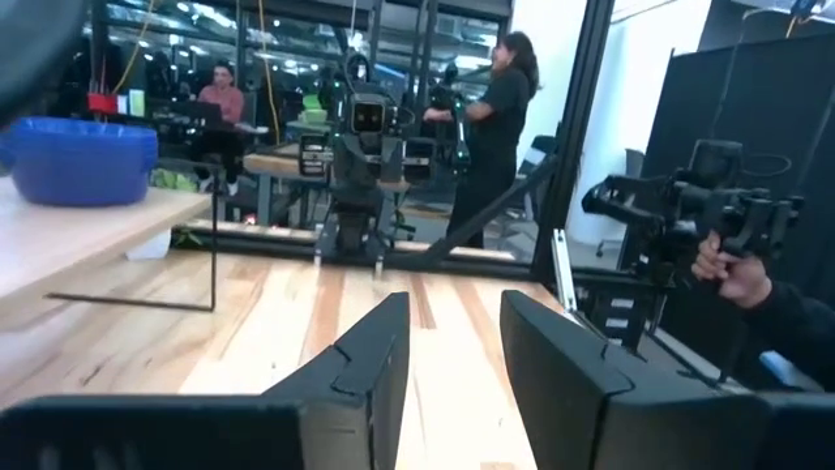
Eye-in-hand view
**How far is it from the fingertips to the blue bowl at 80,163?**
386 mm

